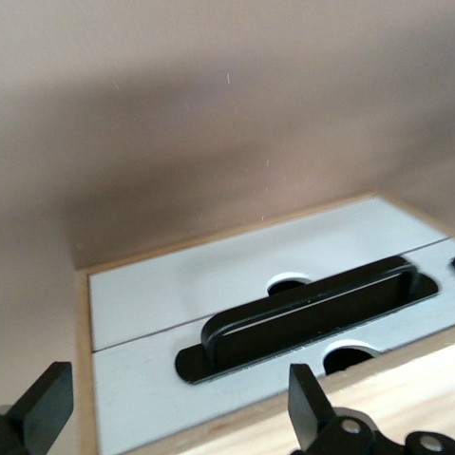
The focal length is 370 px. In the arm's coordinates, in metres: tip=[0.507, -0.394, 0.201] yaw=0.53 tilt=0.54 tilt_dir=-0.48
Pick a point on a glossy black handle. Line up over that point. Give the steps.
Glossy black handle: pixel (306, 318)
Spot straight below the gripper: (123, 191)
Gap right in the picture ~ 0.098 m
Gap up in the picture ~ -0.044 m
Picture right, in the arm's axes = (cos(yaw), sin(yaw)) = (cos(0.53), sin(0.53)) = (0.863, 0.506)
Picture up, in the arm's axes = (-sin(yaw), cos(yaw)) = (-0.506, 0.863)
Move = gap right * picture right + gap up * picture up = 0.098 * (0.863, 0.506) + (-0.044) * (-0.506, 0.863) = (0.107, 0.012) m
Goal = tip + move = (0.507, -0.394) + (0.107, 0.012) = (0.614, -0.382) m
Distance to move = sqrt(0.107**2 + 0.012**2) = 0.108 m
Lined up already (within 0.02 m)? 0.108 >= 0.02, so no
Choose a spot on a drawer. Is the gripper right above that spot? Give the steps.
Drawer: pixel (211, 366)
Spot straight below the gripper: (123, 191)
Gap right in the picture ~ 0.029 m
Gap up in the picture ~ -0.061 m
Picture right, in the arm's axes = (cos(yaw), sin(yaw)) = (cos(0.53), sin(0.53)) = (0.863, 0.506)
Picture up, in the arm's axes = (-sin(yaw), cos(yaw)) = (-0.506, 0.863)
Move = gap right * picture right + gap up * picture up = 0.029 * (0.863, 0.506) + (-0.061) * (-0.506, 0.863) = (0.056, -0.038) m
Goal = tip + move = (0.507, -0.394) + (0.056, -0.038) = (0.563, -0.432) m
Distance to move = sqrt(0.056**2 + (-0.038)**2) = 0.068 m
Lined up (within 0.02 m)? 0.068 >= 0.02, so no
